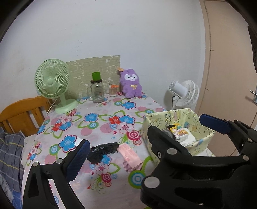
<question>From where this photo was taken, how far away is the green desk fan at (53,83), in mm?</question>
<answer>359</answer>
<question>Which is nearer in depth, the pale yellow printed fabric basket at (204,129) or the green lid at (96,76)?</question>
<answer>pale yellow printed fabric basket</answer>
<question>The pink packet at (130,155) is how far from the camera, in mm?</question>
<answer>276</answer>
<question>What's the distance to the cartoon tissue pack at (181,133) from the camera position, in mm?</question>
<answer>280</answer>
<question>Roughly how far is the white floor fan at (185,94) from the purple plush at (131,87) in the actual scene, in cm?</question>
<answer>47.8</answer>
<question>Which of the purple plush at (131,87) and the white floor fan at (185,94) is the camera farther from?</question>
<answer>white floor fan</answer>
